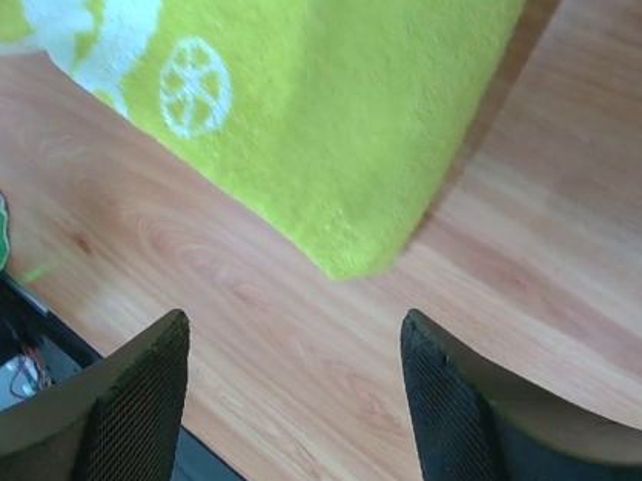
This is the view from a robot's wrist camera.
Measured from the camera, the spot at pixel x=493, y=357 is 0.200 meters away.
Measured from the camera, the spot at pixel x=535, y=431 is 0.075 meters away.
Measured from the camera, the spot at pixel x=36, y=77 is 0.276 meters away.
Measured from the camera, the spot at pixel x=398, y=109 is 0.150 meters away.
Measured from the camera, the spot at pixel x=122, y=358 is 0.107 meters away.
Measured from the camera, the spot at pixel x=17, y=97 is 0.297 meters away.
